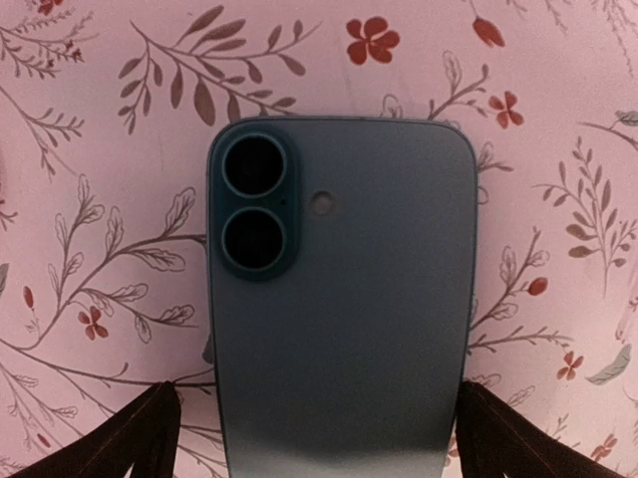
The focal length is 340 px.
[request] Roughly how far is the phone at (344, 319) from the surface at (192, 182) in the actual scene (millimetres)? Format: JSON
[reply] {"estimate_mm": 56}
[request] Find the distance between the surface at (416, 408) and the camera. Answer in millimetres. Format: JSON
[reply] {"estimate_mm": 89}
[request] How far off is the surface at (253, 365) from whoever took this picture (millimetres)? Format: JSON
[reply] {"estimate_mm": 87}
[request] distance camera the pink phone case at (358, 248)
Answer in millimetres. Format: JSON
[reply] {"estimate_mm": null}
